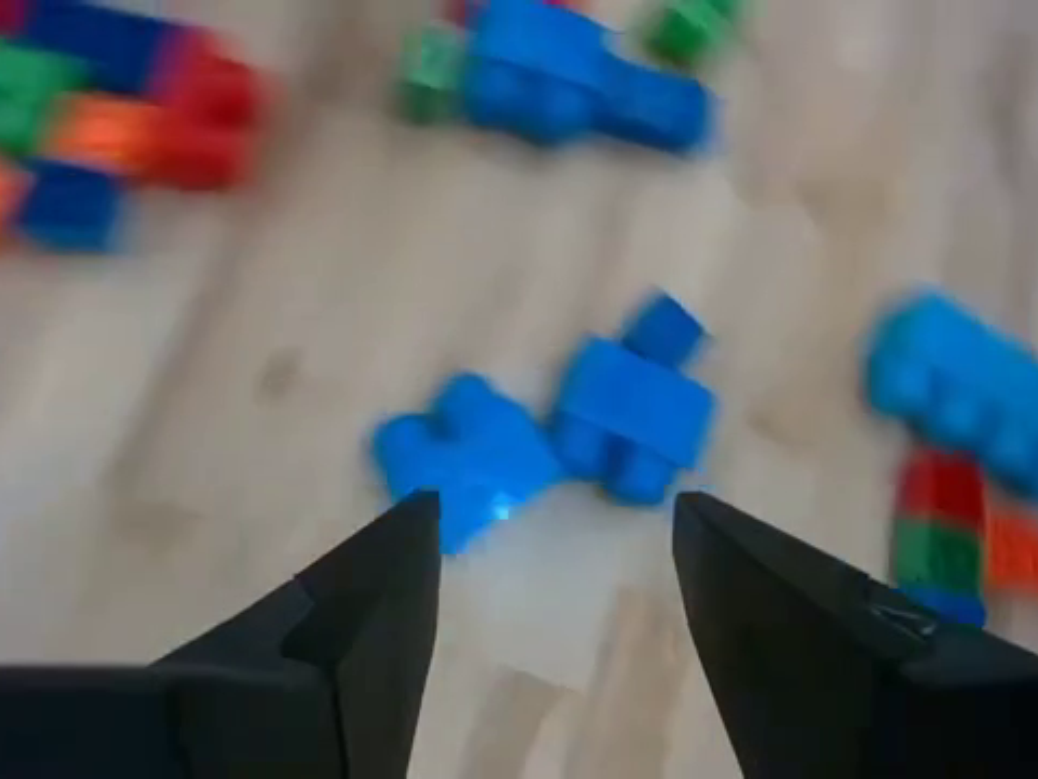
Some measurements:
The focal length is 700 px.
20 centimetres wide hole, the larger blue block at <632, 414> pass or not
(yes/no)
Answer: yes
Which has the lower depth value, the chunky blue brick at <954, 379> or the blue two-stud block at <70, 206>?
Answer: blue two-stud block
